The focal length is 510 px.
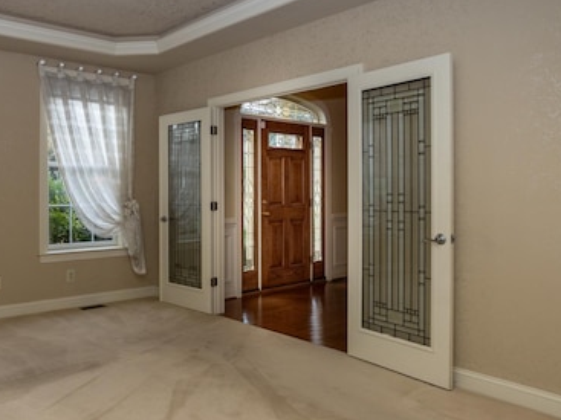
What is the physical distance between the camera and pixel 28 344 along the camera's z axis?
4002 mm

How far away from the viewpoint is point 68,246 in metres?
5.35

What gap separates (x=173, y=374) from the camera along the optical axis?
3.45m

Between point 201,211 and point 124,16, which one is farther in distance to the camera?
point 201,211

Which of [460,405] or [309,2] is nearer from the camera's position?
[460,405]

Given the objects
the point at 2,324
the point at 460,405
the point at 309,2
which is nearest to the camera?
the point at 460,405

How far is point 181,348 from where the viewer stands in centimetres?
403

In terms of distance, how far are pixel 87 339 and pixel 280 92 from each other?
8.99 feet

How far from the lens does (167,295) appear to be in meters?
5.75

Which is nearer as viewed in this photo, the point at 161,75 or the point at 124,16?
the point at 124,16

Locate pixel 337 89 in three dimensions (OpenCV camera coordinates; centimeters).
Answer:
(74, -165, 692)

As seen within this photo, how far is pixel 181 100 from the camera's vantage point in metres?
5.62

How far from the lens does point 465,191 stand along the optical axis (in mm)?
3425

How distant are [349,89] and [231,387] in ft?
7.68

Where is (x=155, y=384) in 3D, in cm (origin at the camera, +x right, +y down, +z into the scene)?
(-83, 113, 327)

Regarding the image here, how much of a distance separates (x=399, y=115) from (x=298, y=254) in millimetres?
3694

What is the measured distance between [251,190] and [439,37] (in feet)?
11.2

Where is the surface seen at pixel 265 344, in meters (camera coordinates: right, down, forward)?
(-0.14, 1.11, 4.27)

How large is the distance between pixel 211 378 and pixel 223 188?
8.66ft

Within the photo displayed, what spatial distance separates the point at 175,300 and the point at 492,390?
3.40 metres

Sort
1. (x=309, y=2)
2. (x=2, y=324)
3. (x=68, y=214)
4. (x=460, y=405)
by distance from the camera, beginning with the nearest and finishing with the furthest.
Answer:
(x=460, y=405) → (x=309, y=2) → (x=2, y=324) → (x=68, y=214)

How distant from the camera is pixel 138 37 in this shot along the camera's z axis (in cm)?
499

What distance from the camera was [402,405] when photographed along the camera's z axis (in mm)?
3136
